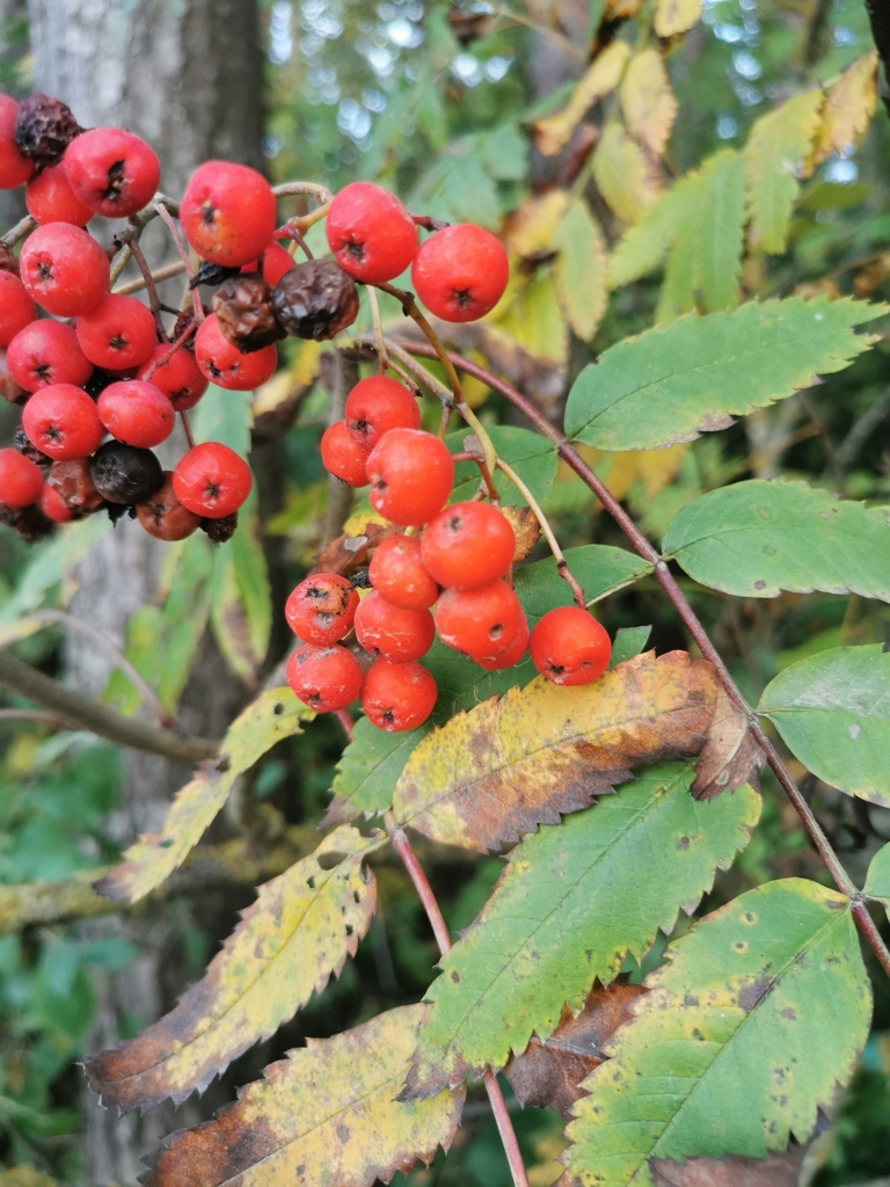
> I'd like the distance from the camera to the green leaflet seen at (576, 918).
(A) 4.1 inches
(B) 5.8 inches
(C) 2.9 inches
(A) 4.1 inches
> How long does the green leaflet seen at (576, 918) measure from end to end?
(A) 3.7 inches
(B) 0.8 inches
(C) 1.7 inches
(C) 1.7 inches
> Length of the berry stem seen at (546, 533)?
0.7 inches
